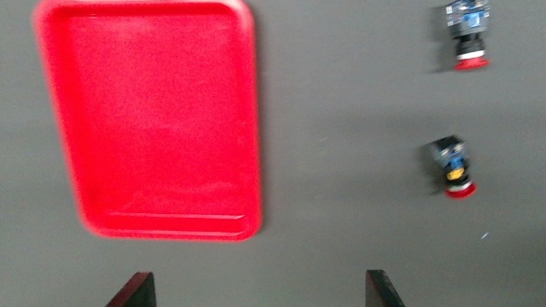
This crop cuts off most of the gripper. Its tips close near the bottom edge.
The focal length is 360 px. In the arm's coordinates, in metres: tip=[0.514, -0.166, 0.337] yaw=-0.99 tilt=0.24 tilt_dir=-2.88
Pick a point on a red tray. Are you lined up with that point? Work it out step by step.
Red tray: pixel (150, 71)
Spot straight below the gripper: (295, 125)
Offset right in the picture ≈ -0.191 m
Offset up in the picture ≈ 0.074 m
Picture right, in the arm's axes = (cos(yaw), sin(yaw)) = (cos(-0.99), sin(-0.99)) = (0.549, -0.836)
Picture up, in the arm's axes = (-sin(yaw), cos(yaw)) = (0.836, 0.549)
Move = offset right × picture right + offset up × picture up = -0.191 × (0.549, -0.836) + 0.074 × (0.836, 0.549) = (-0.043, 0.200) m
New position = tip + move = (0.514, -0.166) + (-0.043, 0.200) = (0.471, 0.034) m
Distance to move = √((-0.043)² + 0.200²) = 0.205 m
Lined up (within 0.02 m)? 0.205 ≥ 0.02, so no
